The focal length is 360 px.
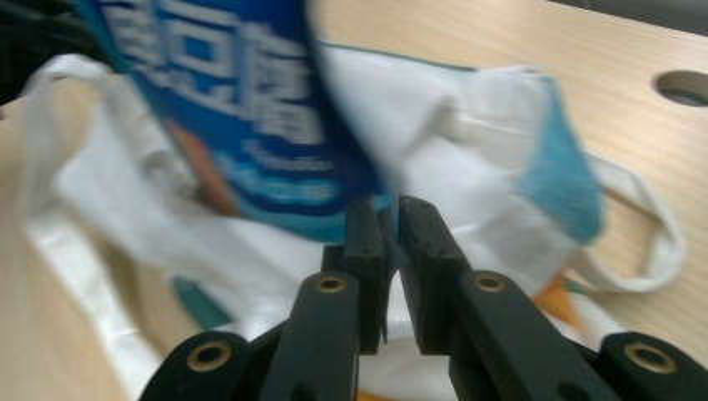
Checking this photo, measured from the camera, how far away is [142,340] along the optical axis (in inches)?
8.84

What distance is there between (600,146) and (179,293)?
0.31 metres

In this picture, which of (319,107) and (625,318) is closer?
(319,107)

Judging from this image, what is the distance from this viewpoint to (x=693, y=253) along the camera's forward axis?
0.21 m

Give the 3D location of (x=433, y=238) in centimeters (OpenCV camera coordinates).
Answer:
(1.8, 0.8, 8.1)

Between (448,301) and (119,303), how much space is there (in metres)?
0.25

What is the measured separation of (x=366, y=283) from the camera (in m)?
0.08

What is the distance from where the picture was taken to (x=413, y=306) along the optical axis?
8.1 cm

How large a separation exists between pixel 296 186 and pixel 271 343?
0.09 m

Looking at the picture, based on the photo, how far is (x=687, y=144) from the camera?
25.5 centimetres

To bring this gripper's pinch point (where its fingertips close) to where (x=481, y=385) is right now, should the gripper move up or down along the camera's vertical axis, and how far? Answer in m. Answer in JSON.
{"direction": "down", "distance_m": 0.025}

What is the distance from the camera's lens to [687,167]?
0.24 meters

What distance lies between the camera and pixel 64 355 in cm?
22.9

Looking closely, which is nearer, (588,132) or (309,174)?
(309,174)

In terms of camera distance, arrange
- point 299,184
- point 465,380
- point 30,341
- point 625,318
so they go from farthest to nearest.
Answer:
point 30,341
point 625,318
point 299,184
point 465,380

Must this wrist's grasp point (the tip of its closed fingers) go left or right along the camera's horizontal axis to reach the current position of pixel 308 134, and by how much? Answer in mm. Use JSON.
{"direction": "left", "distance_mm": 25}

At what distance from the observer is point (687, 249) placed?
21.0cm

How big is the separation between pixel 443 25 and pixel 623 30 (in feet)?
0.57

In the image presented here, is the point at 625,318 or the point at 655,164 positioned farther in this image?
the point at 655,164

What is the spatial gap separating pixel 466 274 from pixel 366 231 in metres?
0.03

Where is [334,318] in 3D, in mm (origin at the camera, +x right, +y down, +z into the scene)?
(-3, 20, 60)

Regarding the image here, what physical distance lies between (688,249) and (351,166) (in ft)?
0.69

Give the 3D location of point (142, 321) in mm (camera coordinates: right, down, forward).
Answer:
(-136, 78, 232)

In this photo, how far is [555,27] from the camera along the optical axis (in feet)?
1.21

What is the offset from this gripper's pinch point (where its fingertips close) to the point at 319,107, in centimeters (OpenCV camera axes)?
(-2.0, -3.8, 1.0)

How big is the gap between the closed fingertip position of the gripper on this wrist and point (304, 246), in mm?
66

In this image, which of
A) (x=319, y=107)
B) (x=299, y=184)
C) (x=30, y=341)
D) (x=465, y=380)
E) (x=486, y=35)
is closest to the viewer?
(x=465, y=380)
